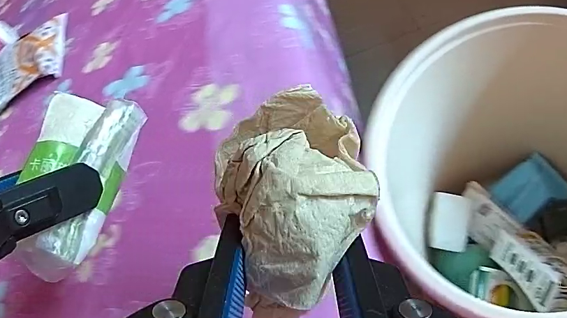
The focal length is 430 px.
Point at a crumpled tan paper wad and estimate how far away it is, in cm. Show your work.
Position in the image: (294, 194)
Edges: (240, 224), (377, 180)
Size in the image = √((377 - 240)² + (224 - 180)²) = 144 px
True size ≈ 3.4 cm
Distance = focal length · true size / size in the image = 430 · 3.4 / 144 = 10.2 cm
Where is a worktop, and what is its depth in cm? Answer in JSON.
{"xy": [165, 14], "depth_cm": 37.1}
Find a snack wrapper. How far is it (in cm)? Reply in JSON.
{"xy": [25, 71], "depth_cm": 39.5}
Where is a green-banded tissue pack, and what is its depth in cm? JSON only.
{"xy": [86, 154], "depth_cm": 16.6}
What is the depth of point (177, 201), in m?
0.230
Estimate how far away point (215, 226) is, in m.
0.210
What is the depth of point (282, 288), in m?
0.098
